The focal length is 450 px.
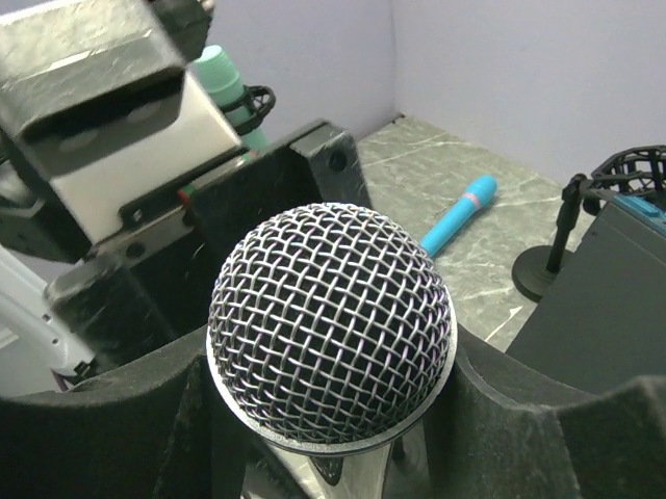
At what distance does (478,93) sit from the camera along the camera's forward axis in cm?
85.0

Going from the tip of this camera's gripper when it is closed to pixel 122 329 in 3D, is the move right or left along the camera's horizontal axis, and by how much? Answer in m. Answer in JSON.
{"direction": "left", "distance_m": 0.064}

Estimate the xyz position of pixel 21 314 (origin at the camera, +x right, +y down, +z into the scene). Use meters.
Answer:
(-0.307, 0.064, 0.459)

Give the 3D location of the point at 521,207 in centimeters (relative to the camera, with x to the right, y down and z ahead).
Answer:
(33.0, -7.3, 76.9)

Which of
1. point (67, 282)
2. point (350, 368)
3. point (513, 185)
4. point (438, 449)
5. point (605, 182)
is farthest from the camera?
point (513, 185)

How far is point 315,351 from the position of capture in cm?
8.3

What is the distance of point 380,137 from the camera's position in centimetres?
98.6

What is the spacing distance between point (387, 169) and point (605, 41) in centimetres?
42.1

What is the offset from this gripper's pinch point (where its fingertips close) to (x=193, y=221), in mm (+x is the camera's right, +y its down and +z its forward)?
(-49, -27, 3)

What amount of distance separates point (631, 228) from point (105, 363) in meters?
0.372

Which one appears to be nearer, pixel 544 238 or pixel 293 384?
pixel 293 384

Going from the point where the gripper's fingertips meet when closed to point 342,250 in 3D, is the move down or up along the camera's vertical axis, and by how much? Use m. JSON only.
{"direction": "up", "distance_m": 0.018}

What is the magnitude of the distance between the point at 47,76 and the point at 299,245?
0.071 metres

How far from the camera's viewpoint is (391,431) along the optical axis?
0.300ft

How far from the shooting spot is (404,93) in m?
1.022

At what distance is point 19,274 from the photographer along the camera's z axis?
45.8 cm

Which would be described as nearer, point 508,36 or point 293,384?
point 293,384

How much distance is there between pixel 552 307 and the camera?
410 mm

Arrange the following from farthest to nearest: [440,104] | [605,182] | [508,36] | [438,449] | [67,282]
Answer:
[440,104] > [508,36] > [605,182] > [67,282] > [438,449]

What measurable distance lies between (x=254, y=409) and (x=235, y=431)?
0.099 ft

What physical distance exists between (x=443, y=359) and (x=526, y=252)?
25.61 inches

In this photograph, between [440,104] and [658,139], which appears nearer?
[658,139]

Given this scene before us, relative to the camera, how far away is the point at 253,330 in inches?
3.39

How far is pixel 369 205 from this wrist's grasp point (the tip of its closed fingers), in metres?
0.045

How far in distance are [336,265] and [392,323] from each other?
15 mm

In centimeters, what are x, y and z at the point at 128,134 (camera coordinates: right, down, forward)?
(-5.9, -3.3, 13.3)

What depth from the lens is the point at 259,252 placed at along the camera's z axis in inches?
3.60
